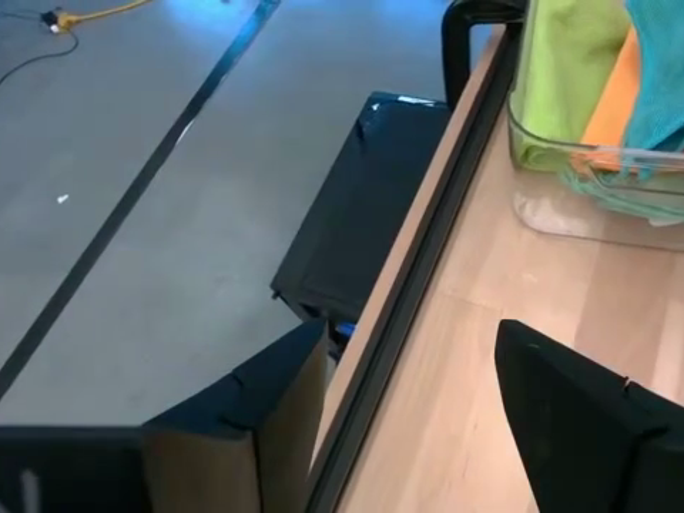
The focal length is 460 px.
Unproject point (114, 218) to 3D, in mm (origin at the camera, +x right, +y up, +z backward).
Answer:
(-791, 132, -1664)

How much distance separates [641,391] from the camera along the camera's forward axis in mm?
67

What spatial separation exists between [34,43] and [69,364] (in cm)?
173.0

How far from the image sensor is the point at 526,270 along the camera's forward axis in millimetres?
308

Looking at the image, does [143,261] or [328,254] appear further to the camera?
[143,261]

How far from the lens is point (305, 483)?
0.09m

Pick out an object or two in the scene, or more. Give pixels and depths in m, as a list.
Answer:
- black frame rail (411, 285): 0.313 m
- bin (627, 200): 0.278 m

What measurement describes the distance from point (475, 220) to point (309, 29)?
181.1 cm

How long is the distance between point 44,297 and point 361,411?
1.63 m

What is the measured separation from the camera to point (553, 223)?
317mm

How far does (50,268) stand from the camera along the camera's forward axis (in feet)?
5.33

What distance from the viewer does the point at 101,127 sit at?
190.2cm

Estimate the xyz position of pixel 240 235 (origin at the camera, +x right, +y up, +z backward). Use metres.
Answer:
(-0.322, 0.066, -1.499)

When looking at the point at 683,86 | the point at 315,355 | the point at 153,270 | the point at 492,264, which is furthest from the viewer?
the point at 153,270

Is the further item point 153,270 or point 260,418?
point 153,270

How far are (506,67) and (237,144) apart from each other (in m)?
1.42

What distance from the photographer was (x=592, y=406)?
63 mm

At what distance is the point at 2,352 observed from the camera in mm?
1514
